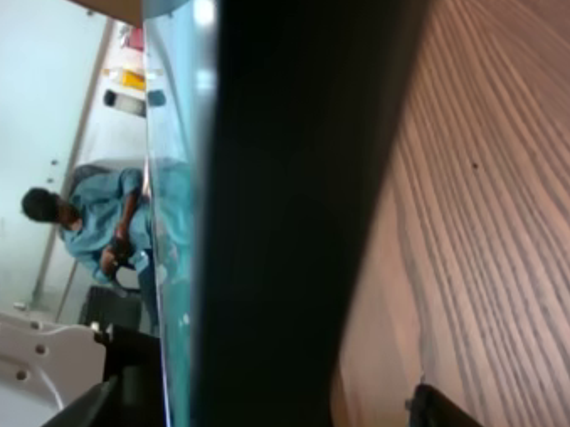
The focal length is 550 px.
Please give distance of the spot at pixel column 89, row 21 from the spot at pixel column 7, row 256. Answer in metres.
1.35 metres

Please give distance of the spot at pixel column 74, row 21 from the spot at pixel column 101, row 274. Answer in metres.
1.14 metres

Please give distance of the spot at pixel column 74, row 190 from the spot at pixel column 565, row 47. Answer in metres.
2.44 metres

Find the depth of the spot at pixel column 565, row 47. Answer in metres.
0.27 metres

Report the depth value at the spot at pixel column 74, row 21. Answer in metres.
2.02 metres

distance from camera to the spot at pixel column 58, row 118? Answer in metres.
2.25 metres

